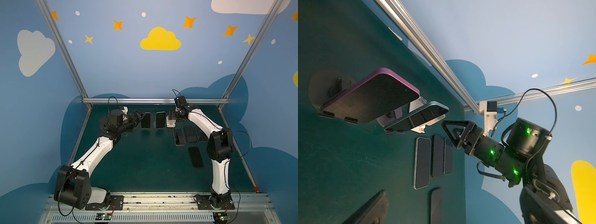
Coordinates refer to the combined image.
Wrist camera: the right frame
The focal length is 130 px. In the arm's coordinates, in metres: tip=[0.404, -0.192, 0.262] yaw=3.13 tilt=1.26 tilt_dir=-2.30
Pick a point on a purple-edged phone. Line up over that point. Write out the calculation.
Purple-edged phone: at (374, 94)
Going straight down, the gripper lands at: (302, 184)
Error right in the image ≈ 0.005 m
Error up in the image ≈ 0.109 m
Image right, in the arm's axes = (cos(yaw), sin(yaw)) = (cos(3.13), sin(3.13)) = (-1.000, 0.012)
Image up, in the arm's axes = (-sin(yaw), cos(yaw)) = (-0.012, -1.000)
Move = error right · image right + error up · image up = 0.005 · (-1.000, 0.012) + 0.109 · (-0.012, -1.000) = (-0.006, -0.109) m
New position = tip + move = (0.404, -0.192) + (-0.006, -0.109) = (0.398, -0.301) m
Distance to move = √((-0.006)² + (-0.109)²) = 0.109 m
Lined up to begin with (within 0.02 m)? 0.109 ≥ 0.02, so no
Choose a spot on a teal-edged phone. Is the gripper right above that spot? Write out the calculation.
Teal-edged phone: at (418, 115)
Going straight down, the gripper lands at: (302, 184)
Error right in the image ≈ 0.104 m
Error up in the image ≈ 0.116 m
Image right, in the arm's axes = (cos(yaw), sin(yaw)) = (cos(3.13), sin(3.13)) = (-1.000, 0.012)
Image up, in the arm's axes = (-sin(yaw), cos(yaw)) = (-0.012, -1.000)
Move = error right · image right + error up · image up = 0.104 · (-1.000, 0.012) + 0.116 · (-0.012, -1.000) = (-0.105, -0.115) m
New position = tip + move = (0.404, -0.192) + (-0.105, -0.115) = (0.299, -0.307) m
Distance to move = √((-0.105)² + (-0.115)²) = 0.156 m
Lined up (within 0.02 m)? 0.156 ≥ 0.02, so no
